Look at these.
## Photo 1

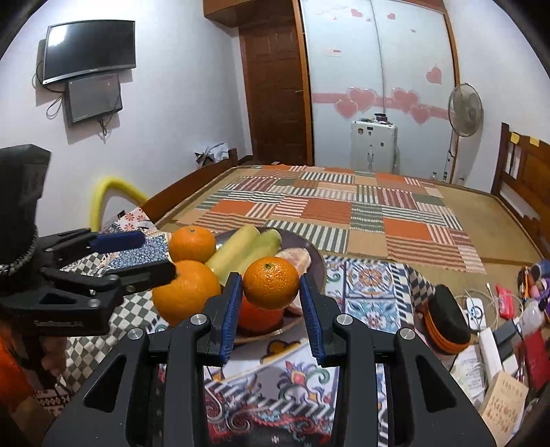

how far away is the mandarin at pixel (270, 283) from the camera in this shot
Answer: approx. 4.5in
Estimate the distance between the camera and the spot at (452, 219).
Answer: approx. 25.6in
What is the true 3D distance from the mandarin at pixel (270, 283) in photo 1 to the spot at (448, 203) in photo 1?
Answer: approx. 43.2in
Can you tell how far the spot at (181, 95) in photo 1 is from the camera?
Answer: approx. 60.6in
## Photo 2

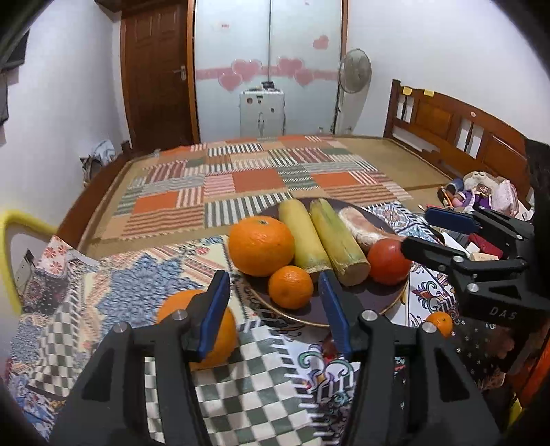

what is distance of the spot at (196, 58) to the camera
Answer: approx. 54.1in
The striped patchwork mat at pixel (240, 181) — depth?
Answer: approx. 30.8in
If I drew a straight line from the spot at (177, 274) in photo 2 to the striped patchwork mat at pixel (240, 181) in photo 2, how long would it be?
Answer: approx. 23.5in
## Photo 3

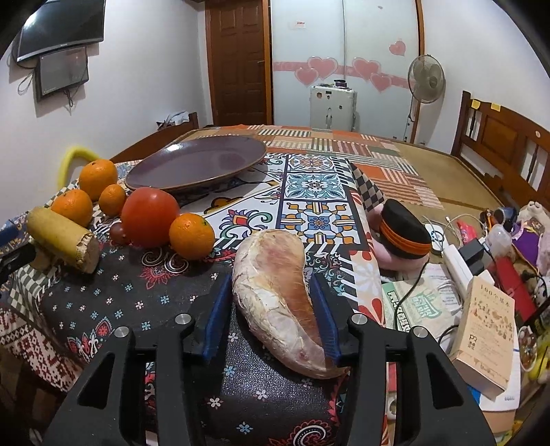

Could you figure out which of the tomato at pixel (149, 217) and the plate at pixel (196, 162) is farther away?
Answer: the plate
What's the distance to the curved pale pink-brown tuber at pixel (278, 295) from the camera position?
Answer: approx. 4.0in
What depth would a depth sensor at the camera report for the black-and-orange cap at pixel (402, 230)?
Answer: approx. 11.9in
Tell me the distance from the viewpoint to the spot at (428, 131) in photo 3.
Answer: approx. 55.1in
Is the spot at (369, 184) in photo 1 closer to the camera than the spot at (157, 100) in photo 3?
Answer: yes
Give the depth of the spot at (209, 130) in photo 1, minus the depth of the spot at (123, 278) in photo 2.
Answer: 72.0in
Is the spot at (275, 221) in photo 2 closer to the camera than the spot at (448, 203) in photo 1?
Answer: yes
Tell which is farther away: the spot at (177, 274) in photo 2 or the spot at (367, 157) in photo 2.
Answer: the spot at (367, 157) in photo 2
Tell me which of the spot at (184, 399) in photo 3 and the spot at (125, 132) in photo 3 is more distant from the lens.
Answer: the spot at (125, 132) in photo 3
